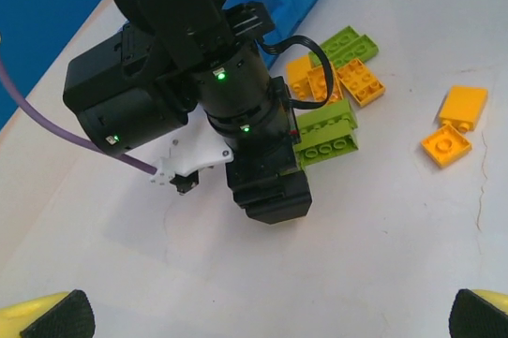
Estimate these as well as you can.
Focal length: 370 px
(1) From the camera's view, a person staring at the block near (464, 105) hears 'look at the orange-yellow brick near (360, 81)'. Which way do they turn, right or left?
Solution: left
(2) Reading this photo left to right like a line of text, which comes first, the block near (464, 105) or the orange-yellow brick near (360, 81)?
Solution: the orange-yellow brick
